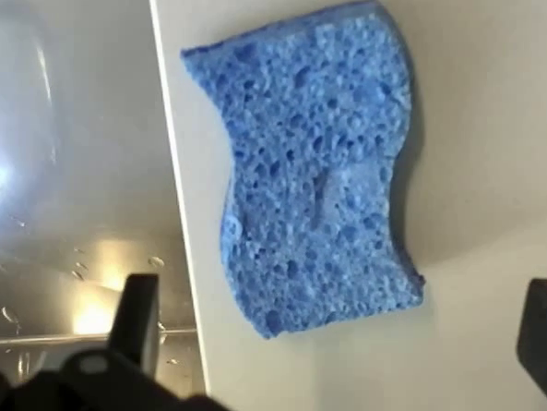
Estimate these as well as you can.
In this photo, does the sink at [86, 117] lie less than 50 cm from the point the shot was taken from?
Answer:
yes
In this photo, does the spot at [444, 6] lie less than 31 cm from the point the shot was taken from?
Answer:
yes
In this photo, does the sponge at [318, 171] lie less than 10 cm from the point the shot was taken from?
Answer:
no
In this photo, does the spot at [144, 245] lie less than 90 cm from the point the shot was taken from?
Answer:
yes
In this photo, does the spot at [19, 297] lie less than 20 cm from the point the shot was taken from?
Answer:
no
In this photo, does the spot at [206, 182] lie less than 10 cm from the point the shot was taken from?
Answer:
no
